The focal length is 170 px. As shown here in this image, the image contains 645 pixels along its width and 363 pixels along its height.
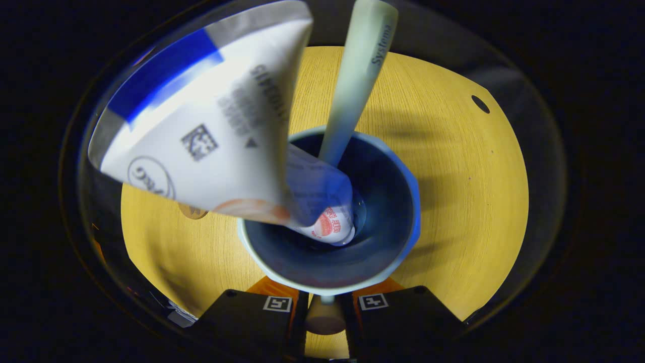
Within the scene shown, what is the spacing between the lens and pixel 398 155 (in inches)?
6.35

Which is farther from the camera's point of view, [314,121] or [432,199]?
[314,121]

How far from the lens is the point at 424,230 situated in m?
0.143

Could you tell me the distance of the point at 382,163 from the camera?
0.078m

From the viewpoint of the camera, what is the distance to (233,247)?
6.15 inches

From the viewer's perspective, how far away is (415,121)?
0.167 meters

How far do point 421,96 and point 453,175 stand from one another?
0.143m

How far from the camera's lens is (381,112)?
17.3 centimetres

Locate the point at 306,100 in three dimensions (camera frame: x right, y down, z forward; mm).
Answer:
(-22, -130, 187)

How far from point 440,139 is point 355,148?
0.529 ft

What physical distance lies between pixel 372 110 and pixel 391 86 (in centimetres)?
7.4

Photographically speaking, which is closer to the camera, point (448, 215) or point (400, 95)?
point (448, 215)

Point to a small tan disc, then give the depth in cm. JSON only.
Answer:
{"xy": [192, 212], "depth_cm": 16.4}

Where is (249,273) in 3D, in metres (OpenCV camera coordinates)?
(-0.085, 0.116, 0.149)

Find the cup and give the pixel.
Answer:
(386, 222)

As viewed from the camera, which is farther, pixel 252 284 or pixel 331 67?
pixel 331 67

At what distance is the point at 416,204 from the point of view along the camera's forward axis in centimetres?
6.1

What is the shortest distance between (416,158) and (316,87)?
17.1 cm

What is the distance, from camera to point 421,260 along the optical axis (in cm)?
13.7
